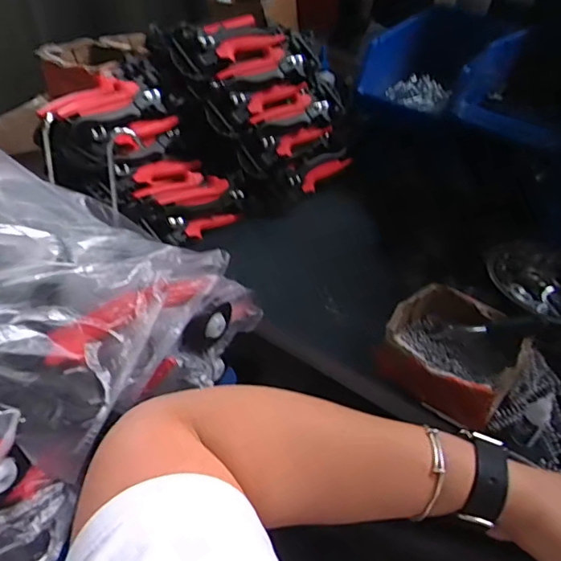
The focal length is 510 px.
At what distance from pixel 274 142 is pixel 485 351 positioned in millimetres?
503

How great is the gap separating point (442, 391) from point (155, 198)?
0.519 metres

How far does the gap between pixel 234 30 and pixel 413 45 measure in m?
0.422

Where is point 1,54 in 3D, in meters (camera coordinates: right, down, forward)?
(-0.786, -0.637, 1.423)

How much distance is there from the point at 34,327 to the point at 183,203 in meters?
0.368

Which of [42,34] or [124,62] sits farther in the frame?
[42,34]

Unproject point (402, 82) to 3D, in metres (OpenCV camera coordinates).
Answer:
(0.264, -0.429, 1.094)

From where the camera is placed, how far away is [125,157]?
0.787 m

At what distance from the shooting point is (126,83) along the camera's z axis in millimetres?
794

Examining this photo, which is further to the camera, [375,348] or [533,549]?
[375,348]

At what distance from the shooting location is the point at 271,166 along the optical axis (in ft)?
2.991

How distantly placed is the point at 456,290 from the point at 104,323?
1.526 feet

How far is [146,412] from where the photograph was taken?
30.7 centimetres

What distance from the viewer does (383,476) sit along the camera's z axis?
313 millimetres

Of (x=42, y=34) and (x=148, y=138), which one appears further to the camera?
(x=42, y=34)

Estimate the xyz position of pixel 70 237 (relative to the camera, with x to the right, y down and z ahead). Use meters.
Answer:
(-0.273, -0.056, 0.657)

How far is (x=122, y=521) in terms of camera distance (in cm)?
23.5

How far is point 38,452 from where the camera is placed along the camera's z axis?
447 millimetres

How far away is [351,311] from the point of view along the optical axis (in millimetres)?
744

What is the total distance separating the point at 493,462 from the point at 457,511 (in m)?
0.038

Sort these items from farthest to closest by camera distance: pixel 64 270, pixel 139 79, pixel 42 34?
pixel 42 34
pixel 139 79
pixel 64 270

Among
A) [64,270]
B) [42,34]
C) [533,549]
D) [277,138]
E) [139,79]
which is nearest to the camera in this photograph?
[533,549]

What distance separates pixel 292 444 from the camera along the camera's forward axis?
1.035 feet
